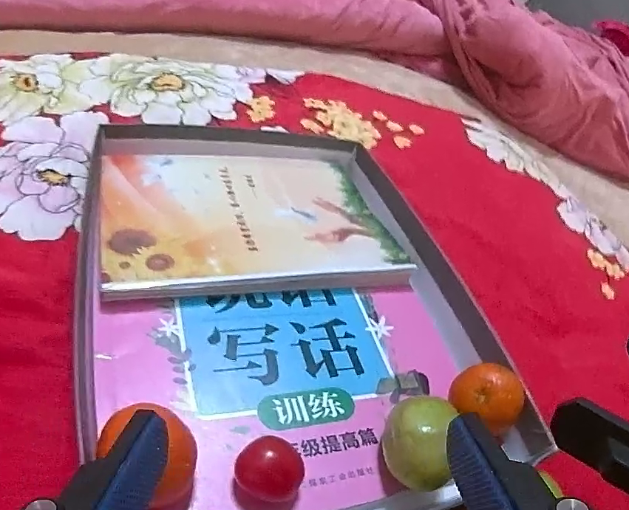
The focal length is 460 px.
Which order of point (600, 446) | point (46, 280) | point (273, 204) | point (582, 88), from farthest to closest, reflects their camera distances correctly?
1. point (582, 88)
2. point (273, 204)
3. point (46, 280)
4. point (600, 446)

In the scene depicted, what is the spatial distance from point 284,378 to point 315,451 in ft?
0.14

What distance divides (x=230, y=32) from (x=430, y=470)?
0.66m

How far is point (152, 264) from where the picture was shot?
24.6cm

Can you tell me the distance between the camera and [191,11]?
0.59m

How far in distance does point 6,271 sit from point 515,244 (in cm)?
39.7

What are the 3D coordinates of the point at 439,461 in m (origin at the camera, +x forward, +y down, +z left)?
(0.178, 0.089, -0.055)

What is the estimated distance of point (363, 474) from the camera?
199mm

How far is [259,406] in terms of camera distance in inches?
8.33

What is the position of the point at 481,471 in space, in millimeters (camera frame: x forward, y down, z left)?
(83, 45, -35)

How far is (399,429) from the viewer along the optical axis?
19.0cm

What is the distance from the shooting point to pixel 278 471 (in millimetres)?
168

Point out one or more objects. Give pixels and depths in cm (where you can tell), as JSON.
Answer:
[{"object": "grey tray", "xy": [86, 331]}, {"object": "rumpled pink quilt", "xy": [505, 73], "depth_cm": 65.2}, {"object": "pink book", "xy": [284, 353], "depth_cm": 24.0}, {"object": "green fruit", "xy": [416, 442], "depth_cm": 18.3}, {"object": "red tomato", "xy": [269, 468], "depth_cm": 16.7}, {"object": "sunflower-cover book", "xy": [239, 221], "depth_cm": 30.2}]

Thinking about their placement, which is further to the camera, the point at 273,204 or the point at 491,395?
the point at 273,204

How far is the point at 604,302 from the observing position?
367 mm

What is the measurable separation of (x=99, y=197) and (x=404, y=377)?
0.23m

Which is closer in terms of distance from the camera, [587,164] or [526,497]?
[526,497]

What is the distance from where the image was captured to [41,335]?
0.20 m
